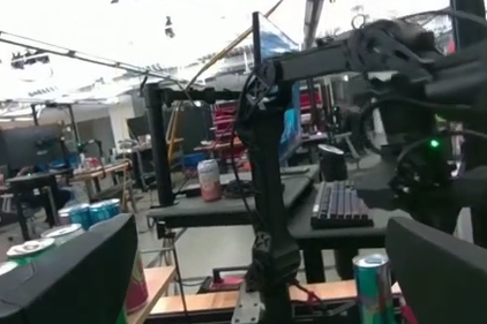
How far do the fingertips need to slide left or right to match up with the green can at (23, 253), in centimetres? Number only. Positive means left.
25.3
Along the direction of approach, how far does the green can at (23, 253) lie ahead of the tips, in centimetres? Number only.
28.0
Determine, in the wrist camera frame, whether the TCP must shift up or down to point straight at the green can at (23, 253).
down
